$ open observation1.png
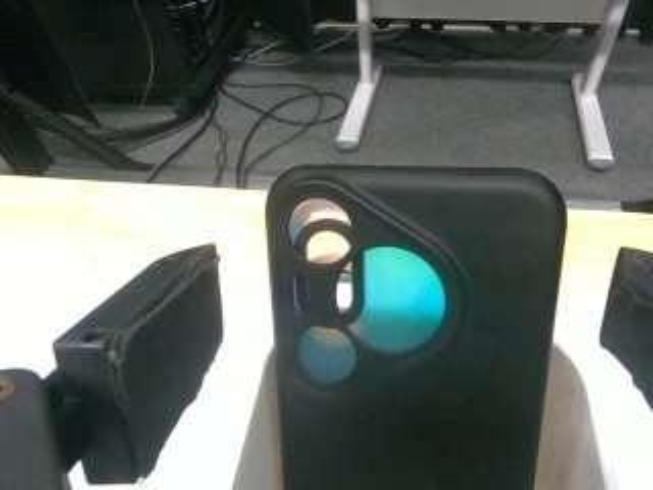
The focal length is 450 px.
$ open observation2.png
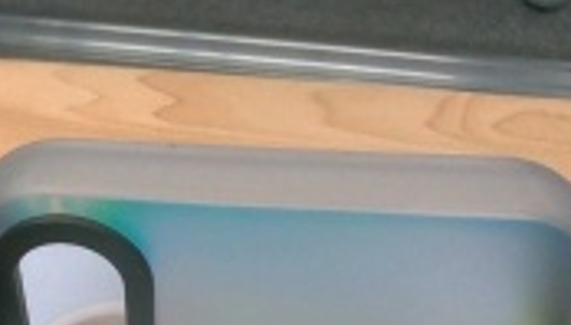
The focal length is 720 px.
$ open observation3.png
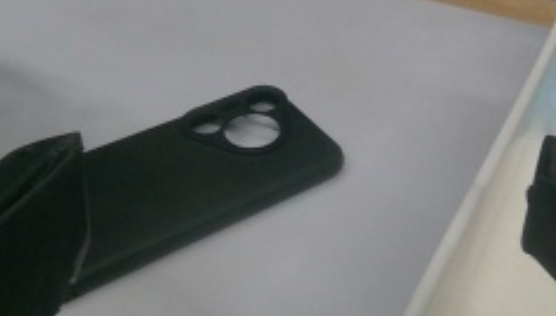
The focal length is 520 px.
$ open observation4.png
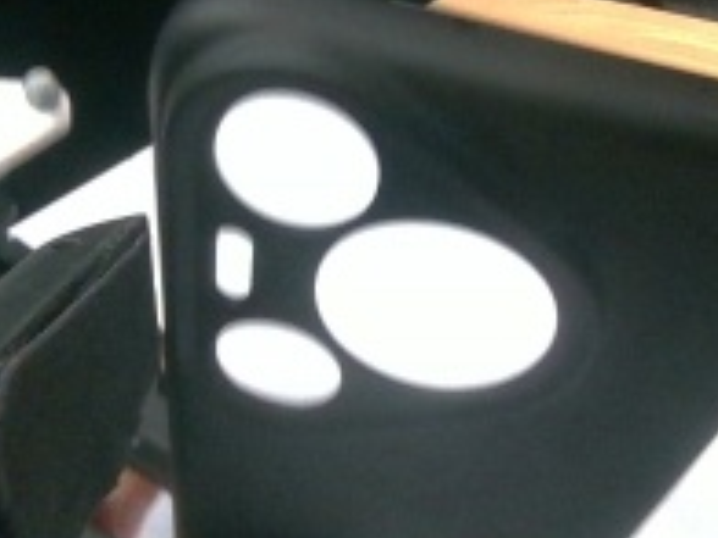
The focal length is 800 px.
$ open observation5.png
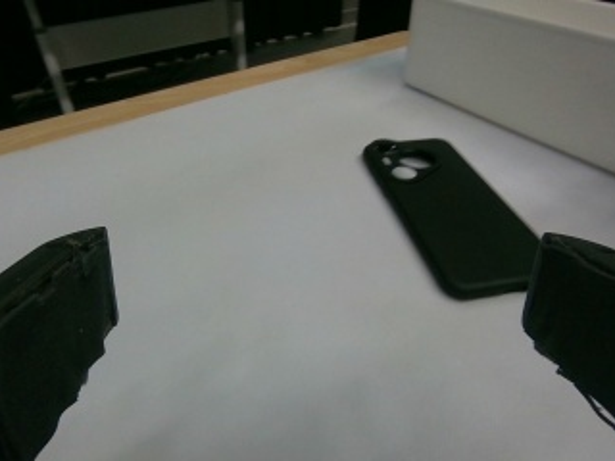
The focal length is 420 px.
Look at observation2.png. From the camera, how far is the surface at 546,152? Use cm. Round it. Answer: roughly 32cm
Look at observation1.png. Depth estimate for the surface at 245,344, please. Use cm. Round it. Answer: roughly 25cm
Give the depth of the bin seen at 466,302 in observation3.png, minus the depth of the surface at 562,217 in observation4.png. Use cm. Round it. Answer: 13cm
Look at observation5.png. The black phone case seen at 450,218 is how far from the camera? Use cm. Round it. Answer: roughly 28cm
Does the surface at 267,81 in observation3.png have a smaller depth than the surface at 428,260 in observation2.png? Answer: no
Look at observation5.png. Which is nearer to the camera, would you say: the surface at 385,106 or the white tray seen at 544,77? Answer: the white tray seen at 544,77
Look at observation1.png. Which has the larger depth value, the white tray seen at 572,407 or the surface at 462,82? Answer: the surface at 462,82
